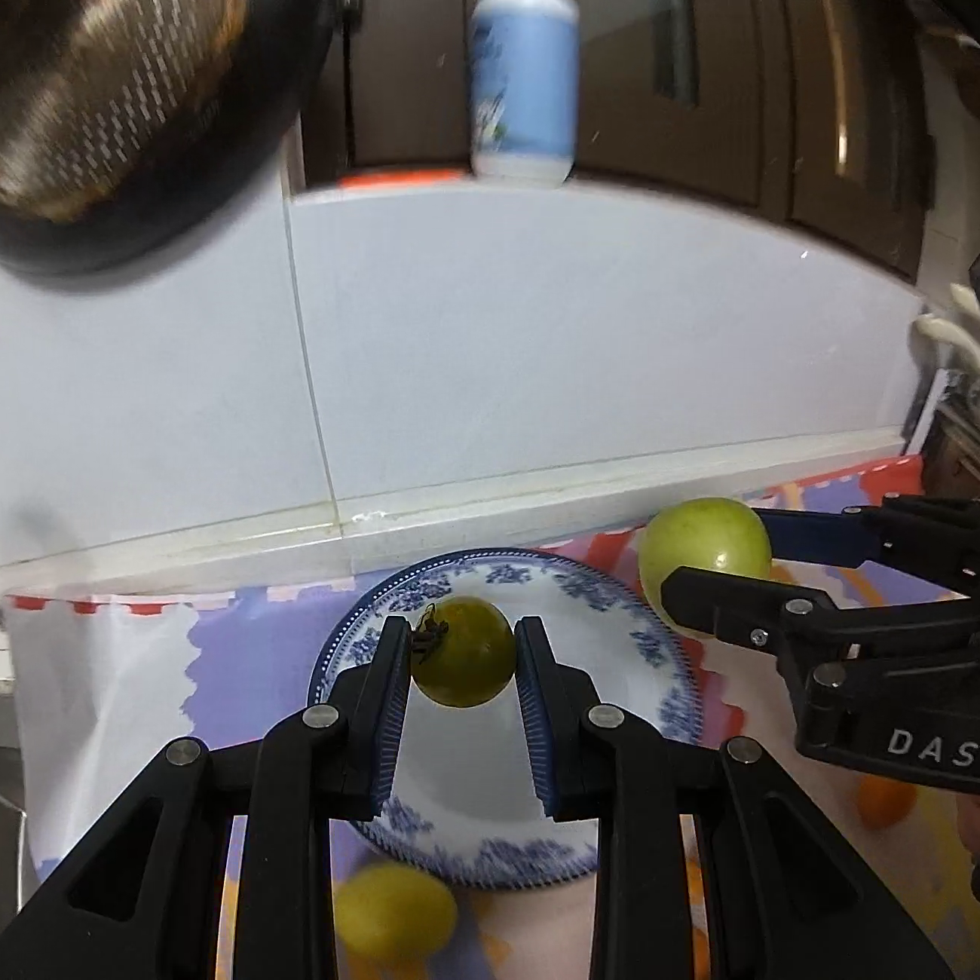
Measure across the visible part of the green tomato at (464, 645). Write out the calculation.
Actual size ≈ 2.8 cm
Opposite edges: (458, 706), (470, 596)
Apparent size = sqrt((470 - 458)^2 + (706 - 596)^2) = 111 px
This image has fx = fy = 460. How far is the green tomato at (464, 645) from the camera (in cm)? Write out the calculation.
Depth = focal length * actual size / apparent size = 460 * 2.8 / 111 = 11.6 cm
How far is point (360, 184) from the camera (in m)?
0.19
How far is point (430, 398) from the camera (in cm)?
26.2
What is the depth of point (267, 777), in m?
0.06
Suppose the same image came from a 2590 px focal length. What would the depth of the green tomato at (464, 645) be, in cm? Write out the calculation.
Depth = focal length * actual size / apparent size = 2590 * 2.8 / 111 = 65.3 cm
